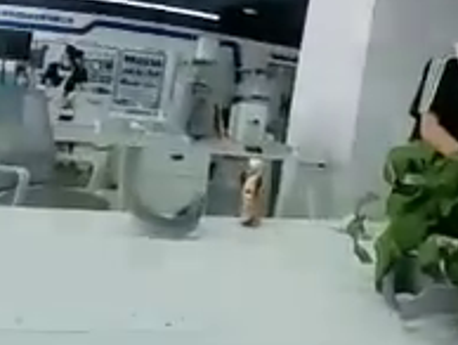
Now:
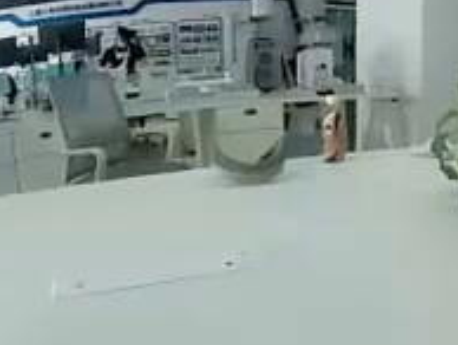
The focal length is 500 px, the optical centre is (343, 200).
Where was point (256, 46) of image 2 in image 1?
[194, 90]
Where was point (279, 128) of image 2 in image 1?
[203, 179]
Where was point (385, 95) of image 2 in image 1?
[313, 160]
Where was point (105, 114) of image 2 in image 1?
[35, 133]
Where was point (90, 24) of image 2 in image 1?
[39, 36]
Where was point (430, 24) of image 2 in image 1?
[368, 95]
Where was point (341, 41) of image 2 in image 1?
[278, 97]
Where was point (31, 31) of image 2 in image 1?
out of view
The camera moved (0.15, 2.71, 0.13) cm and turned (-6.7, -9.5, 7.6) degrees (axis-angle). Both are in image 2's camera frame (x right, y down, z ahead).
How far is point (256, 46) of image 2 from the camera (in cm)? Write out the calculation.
In image 1: (194, 90)
Lens distortion: too large to triangulate
Estimated depth ≈ 333.1 cm
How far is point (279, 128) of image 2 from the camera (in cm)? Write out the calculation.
In image 1: (203, 179)
Lens distortion: small
With the camera's turn undone = (203, 179) rotated by (6.7, 9.5, -7.6) degrees = (283, 135)
Disparity in y = 135 - 128 = 7 px, too small to triangulate
Estimated depth ≈ 283.9 cm
